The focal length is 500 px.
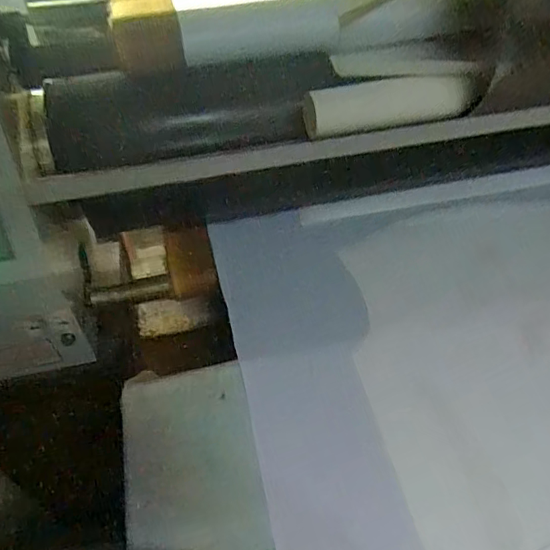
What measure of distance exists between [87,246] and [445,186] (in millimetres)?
648

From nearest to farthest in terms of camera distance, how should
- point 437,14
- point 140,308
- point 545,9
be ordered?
point 545,9, point 437,14, point 140,308

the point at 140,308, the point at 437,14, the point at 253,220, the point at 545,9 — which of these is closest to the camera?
the point at 545,9

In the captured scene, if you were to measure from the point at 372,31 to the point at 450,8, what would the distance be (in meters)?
0.127

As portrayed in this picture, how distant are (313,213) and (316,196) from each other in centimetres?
3.2

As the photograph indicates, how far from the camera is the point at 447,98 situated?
2.239ft

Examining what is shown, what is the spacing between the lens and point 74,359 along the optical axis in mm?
805

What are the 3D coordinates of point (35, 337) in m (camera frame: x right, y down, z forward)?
(-0.353, 0.093, 0.745)

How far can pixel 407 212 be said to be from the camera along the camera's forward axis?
0.884 metres

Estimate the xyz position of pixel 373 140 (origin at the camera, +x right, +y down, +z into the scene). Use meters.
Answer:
(0.134, -0.183, 0.689)

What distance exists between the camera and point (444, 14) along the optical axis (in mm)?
741

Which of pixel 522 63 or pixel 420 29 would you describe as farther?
pixel 420 29

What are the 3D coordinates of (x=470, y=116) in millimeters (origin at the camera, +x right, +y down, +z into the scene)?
(271, -219, 700)

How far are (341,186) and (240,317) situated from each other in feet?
1.030

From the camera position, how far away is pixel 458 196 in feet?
2.964

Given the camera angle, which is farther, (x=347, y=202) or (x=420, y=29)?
(x=347, y=202)

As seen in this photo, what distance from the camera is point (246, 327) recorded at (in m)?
0.972

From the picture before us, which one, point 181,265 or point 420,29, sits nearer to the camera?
point 420,29

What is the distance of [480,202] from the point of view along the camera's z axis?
2.957ft

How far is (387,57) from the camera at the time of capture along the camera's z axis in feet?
2.432

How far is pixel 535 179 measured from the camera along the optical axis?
90.0 cm

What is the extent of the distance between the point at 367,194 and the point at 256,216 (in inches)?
7.91

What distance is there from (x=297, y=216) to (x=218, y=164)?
0.272 metres
